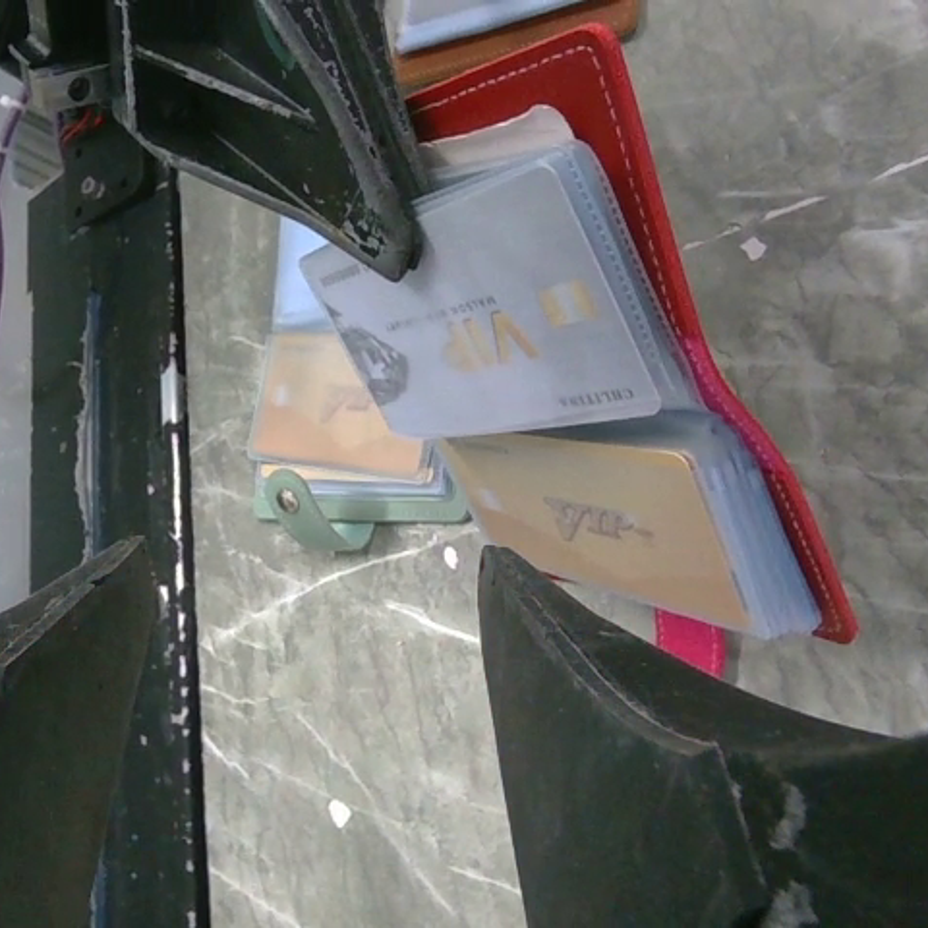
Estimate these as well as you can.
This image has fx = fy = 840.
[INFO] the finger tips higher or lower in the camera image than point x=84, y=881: Higher
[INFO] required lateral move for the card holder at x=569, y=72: Right
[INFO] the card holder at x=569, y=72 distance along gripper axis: 6 cm
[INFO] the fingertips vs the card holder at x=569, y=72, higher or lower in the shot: Lower
